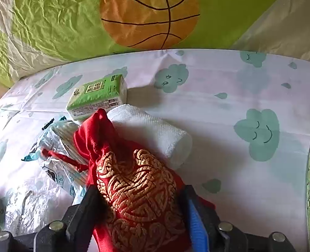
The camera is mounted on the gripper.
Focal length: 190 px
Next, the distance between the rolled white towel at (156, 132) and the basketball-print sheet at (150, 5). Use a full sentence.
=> The estimated distance from the basketball-print sheet at (150, 5) to the rolled white towel at (156, 132) is 192 millimetres.
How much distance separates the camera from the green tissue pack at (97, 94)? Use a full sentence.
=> As far as I can tell, the green tissue pack at (97, 94) is 203 millimetres from the camera.
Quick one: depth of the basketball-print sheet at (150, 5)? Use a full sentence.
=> The camera is separated from the basketball-print sheet at (150, 5) by 225 millimetres.
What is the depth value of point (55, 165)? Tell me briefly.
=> Point (55, 165) sits 137 millimetres from the camera.
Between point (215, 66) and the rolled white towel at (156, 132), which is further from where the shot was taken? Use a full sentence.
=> As for the rolled white towel at (156, 132) and point (215, 66), the farther away is point (215, 66).
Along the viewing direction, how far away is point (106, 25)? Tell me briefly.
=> Point (106, 25) sits 264 millimetres from the camera.
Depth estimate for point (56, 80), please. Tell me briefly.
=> Measured from the camera, point (56, 80) is 347 millimetres away.
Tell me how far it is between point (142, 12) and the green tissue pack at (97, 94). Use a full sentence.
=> Going straight from point (142, 12) to the green tissue pack at (97, 94) covers 140 millimetres.
